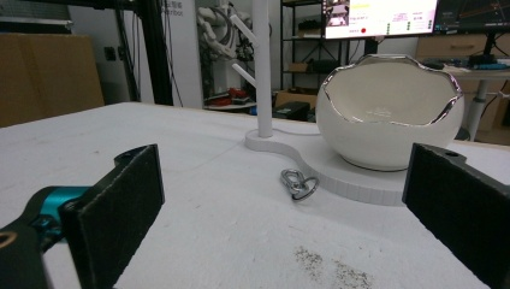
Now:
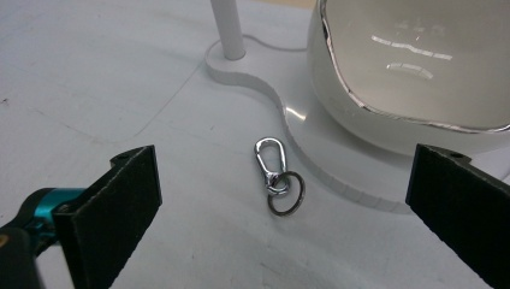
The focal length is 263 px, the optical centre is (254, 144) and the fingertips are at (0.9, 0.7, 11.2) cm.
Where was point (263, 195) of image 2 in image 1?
[288, 195]
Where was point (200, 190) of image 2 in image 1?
[241, 193]
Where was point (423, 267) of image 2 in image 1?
[411, 230]
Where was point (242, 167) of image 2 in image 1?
[271, 184]
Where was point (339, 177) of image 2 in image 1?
[342, 179]
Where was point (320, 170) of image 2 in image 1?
[328, 178]
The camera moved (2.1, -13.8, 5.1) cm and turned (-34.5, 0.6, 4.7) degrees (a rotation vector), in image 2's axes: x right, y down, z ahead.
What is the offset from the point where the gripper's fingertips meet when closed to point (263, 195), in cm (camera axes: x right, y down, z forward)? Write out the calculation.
Same point in image 1: (288, 195)
Lens distortion: small
Without the rotation = (288, 195) rotated by (34.5, -0.6, -4.7) degrees = (285, 26)
Disparity in y = 26 - 195 = -169 px
Pixels from centre = 26 - 144 = -118 px
Depth = (focal length · move down - pixels from centre · move ahead) / disparity = (263 · (-13.8) - (-118) · 5.1) / (-169) = (-3629.4 - (-601.8)) / (-169) = -3027.6 / (-169) = 17.9 cm
Right of the camera = (x - centre x) · depth / focal length = (263 - 254) · 17.9 / 263 = 0.6 cm
Down from the camera = (y - centre y) · depth / focal length = (195 - 144) · 17.9 / 263 = 3.5 cm
From the fingertips = (right, down, depth) - fingertips = (0.6, 3.5, 17.9) - (0.9, 0.7, 11.2) = (-0.3, 2.8, 6.7) cm
Would closing now pinch that exact spot? no
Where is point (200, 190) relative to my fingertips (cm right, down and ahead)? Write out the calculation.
Same point in image 1: (241, 193)
Lens distortion: small
Without the rotation = (241, 193) rotated by (34.5, -0.6, -4.7) degrees = (234, 29)
Disparity in y = 29 - 190 = -161 px
Pixels from centre = 29 - 144 = -115 px
Depth = (focal length · move down - pixels from centre · move ahead) / disparity = (263 · (-13.8) - (-115) · 5.1) / (-161) = (-3629.4 - (-586.5)) / (-161) = -3042.9 / (-161) = 18.9 cm
Right of the camera = (x - centre x) · depth / focal length = (200 - 254) · 18.9 / 263 = -3.9 cm
Down from the camera = (y - centre y) · depth / focal length = (190 - 144) · 18.9 / 263 = 3.3 cm
From the fingertips = (right, down, depth) - fingertips = (-3.9, 3.3, 18.9) - (0.9, 0.7, 11.2) = (-4.8, 2.6, 7.7) cm
Would closing now pinch that exact spot? no
